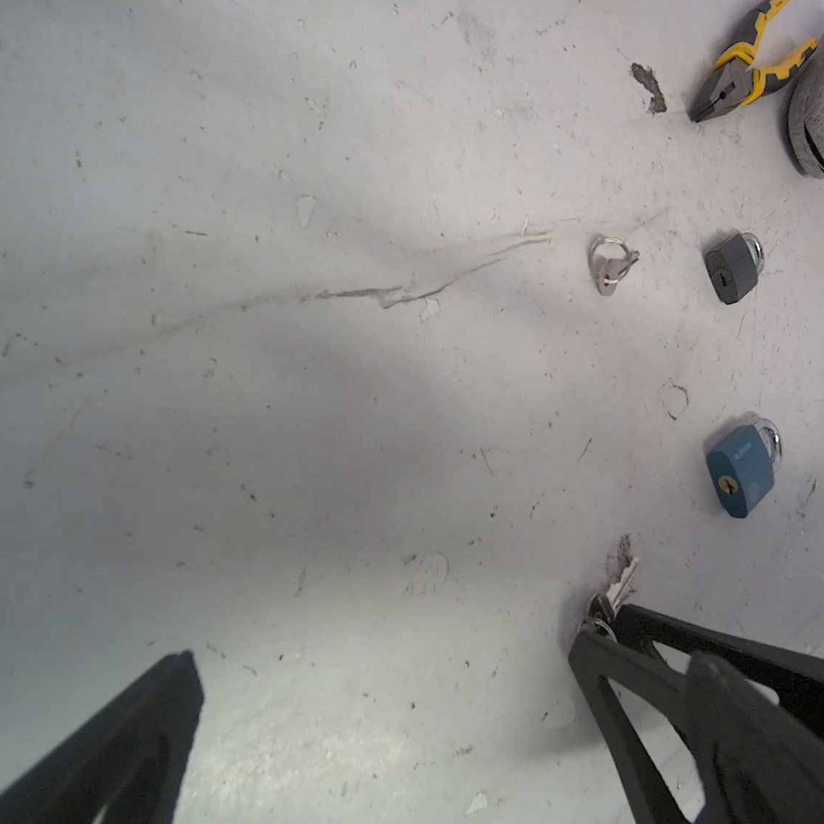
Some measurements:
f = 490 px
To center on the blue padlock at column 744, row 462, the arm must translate right.
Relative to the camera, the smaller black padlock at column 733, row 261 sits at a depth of 29 cm.
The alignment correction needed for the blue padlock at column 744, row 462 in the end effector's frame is 16 cm right and 6 cm down.
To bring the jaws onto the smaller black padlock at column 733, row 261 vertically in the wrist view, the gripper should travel 3 cm up.
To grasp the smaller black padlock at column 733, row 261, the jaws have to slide right.
